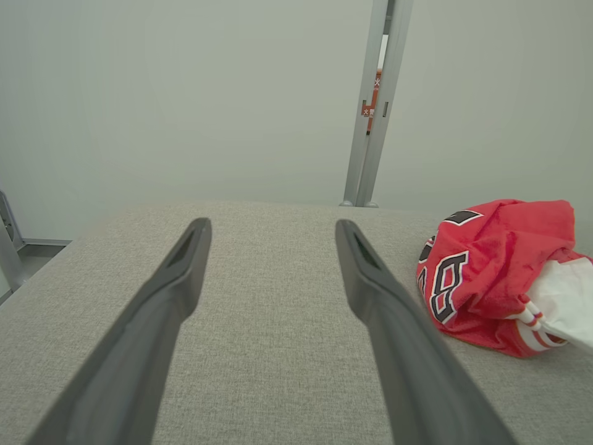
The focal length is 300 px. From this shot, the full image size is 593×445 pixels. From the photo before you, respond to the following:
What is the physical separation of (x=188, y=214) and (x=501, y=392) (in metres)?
0.40

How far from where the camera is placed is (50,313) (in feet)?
0.86

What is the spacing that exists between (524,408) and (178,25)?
0.80m

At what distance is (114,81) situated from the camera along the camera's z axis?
648 millimetres

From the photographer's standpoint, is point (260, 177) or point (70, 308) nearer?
point (70, 308)

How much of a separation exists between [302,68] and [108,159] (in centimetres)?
53.8

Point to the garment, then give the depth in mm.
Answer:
(511, 272), 255 mm

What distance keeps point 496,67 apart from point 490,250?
62.6cm

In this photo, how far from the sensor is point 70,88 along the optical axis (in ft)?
2.11

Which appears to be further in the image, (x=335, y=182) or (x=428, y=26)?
(x=335, y=182)

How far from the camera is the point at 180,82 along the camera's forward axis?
26.13 inches

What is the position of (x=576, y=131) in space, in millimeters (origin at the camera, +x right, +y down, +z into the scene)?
(689, -225, 784)

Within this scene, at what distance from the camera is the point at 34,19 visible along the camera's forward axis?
568 mm

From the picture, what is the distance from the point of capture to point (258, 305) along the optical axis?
28.8cm

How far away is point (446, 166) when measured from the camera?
2.655ft

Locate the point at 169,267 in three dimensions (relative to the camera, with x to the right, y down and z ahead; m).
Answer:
(-0.034, 0.012, 0.079)

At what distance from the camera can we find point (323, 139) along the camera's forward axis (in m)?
0.76

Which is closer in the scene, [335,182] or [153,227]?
[153,227]
